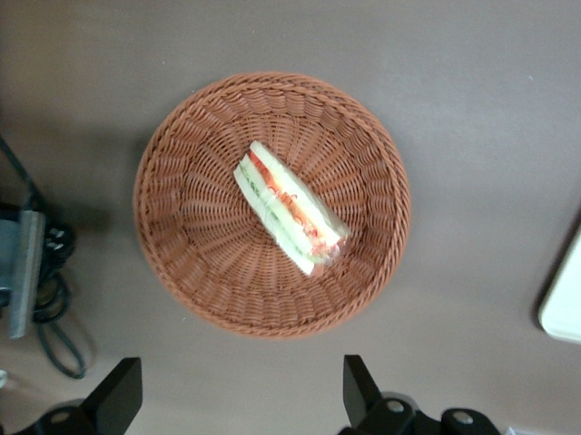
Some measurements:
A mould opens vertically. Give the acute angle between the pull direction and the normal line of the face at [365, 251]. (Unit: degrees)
62
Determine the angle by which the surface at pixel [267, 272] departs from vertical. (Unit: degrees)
86
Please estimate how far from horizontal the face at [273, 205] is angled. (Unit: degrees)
43
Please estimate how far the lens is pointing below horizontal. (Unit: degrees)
74
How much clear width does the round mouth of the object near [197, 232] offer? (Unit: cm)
27.5
